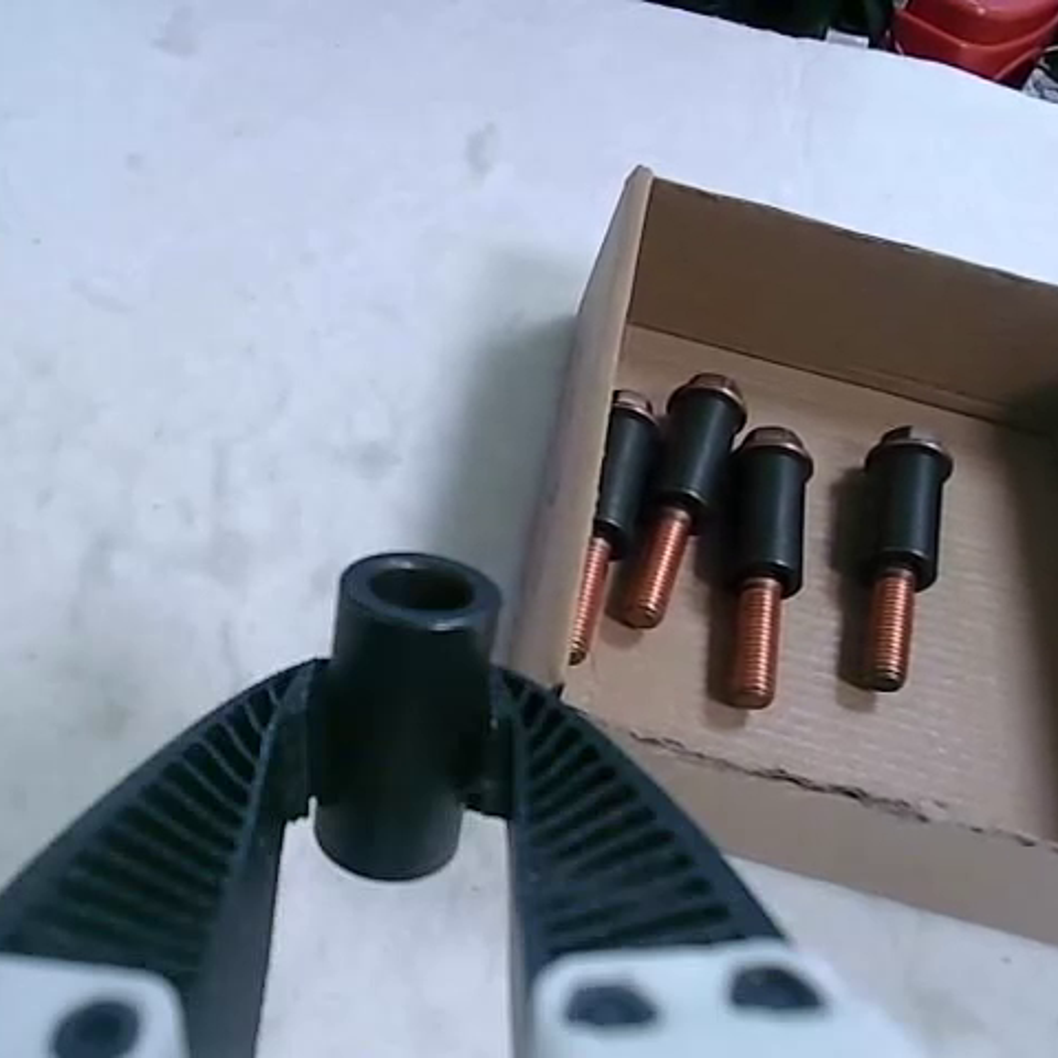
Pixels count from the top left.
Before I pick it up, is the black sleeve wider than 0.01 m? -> Yes
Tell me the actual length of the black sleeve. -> 0.042 m
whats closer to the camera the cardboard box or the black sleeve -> The black sleeve
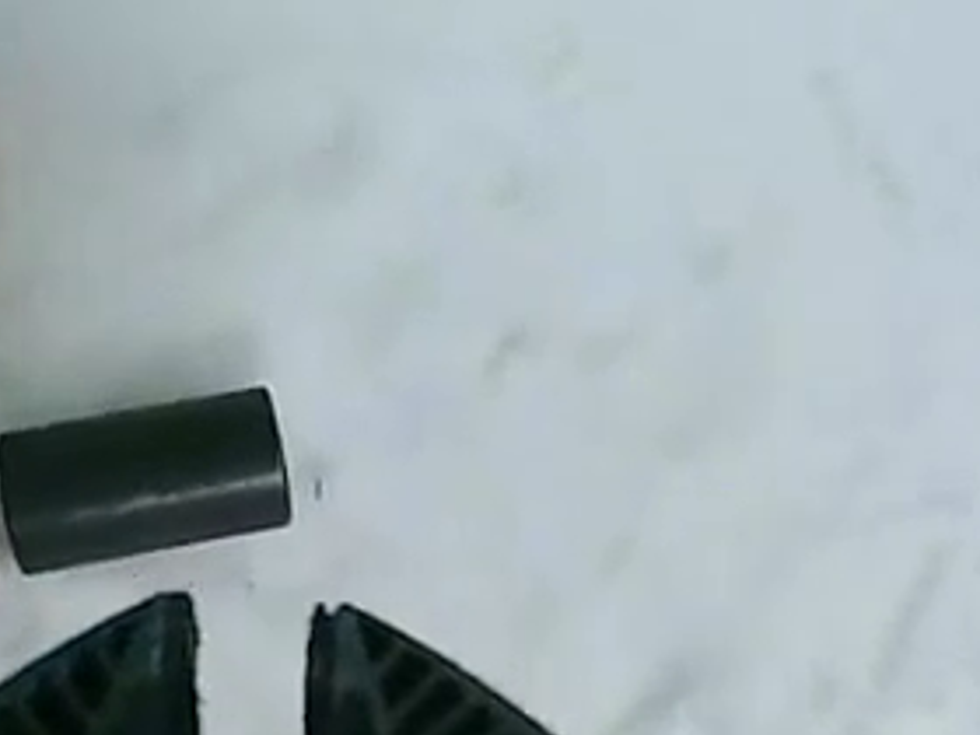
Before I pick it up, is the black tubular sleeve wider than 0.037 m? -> No
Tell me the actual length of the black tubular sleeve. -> 0.035 m
